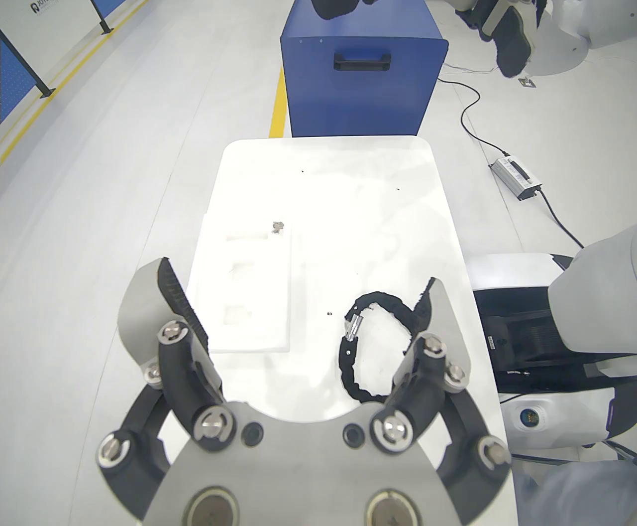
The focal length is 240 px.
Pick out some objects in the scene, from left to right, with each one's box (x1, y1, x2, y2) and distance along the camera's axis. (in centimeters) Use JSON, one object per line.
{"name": "white foam tray", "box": [187, 214, 292, 353], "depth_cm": 47.4}
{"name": "blue metal cabinet", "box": [281, 0, 448, 136], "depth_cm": 57.1}
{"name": "small metal part", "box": [345, 313, 363, 342], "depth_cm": 42.5}
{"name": "silver power adapter", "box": [490, 155, 541, 200], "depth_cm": 126.3}

